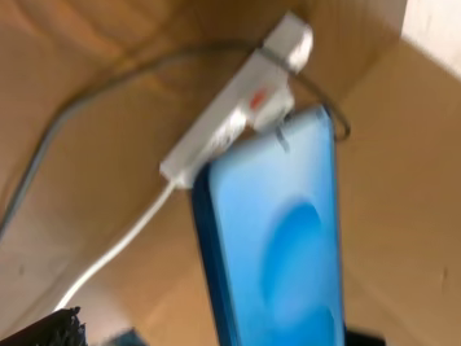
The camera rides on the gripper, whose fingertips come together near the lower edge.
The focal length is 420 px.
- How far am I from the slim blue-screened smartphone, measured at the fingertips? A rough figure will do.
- Measured at the fingertips, my distance to the slim blue-screened smartphone is 4 cm.
